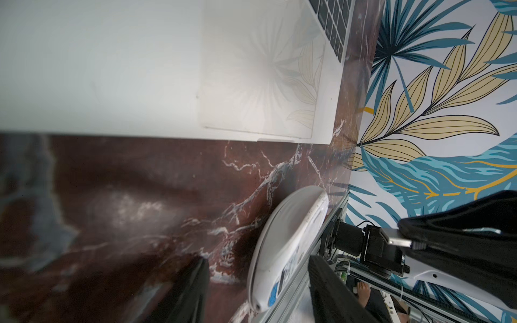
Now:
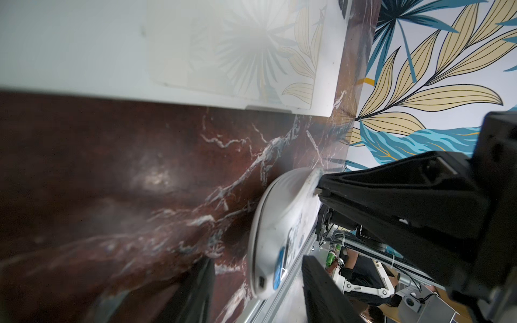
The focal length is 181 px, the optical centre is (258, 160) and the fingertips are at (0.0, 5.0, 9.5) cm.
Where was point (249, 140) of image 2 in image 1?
[258, 165]
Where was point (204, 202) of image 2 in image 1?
[221, 215]
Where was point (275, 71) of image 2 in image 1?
[279, 99]
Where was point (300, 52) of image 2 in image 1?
[304, 82]
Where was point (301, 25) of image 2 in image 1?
[305, 58]
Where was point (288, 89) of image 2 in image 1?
[291, 115]
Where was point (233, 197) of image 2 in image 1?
[243, 213]
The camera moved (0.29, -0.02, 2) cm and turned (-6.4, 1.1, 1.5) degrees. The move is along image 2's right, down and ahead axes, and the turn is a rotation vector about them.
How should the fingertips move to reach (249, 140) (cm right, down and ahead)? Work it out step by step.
Same point in image 1: (258, 165)
Lens distortion: small
Corrected for the turn = (258, 165) rotated by (6.4, -1.1, -1.5) degrees = (254, 145)
Parallax in x = 254 - 249 = 5 px, too small to triangulate
Estimated depth ≈ 10.6 cm
Right of the camera = (x - centre x) * depth / focal length = (249 - 258) * 10.6 / 181 = -0.5 cm
Down from the camera = (y - centre y) * depth / focal length = (140 - 160) * 10.6 / 181 = -1.2 cm
Offset = (right, down, depth) - fingertips = (-0.5, -1.2, 10.6) - (0.0, 5.0, 9.5) = (-0.5, -6.2, 1.1) cm
Would closing now pinch that exact spot? no
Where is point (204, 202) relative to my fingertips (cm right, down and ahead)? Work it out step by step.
Same point in image 1: (221, 215)
Lens distortion: small
Corrected for the turn = (221, 215) rotated by (6.4, -1.1, -1.5) degrees = (220, 195)
Parallax in x = 220 - 204 = 16 px
Pixels from centre = 220 - 258 = -38 px
Depth = (focal length * move right - pixels from centre * move ahead) / parallax = (181 * 0.29 - (-38) * 2) / 16 = (52.49 - (-76)) / 16 = 128.49 / 16 = 8.0 cm
Right of the camera ≈ -2.4 cm
Down from the camera ≈ 1.7 cm
Offset = (right, down, depth) - fingertips = (-2.4, 1.7, 8.0) - (0.0, 5.0, 9.5) = (-2.4, -3.3, -1.5) cm
Would closing now pinch that exact spot? no
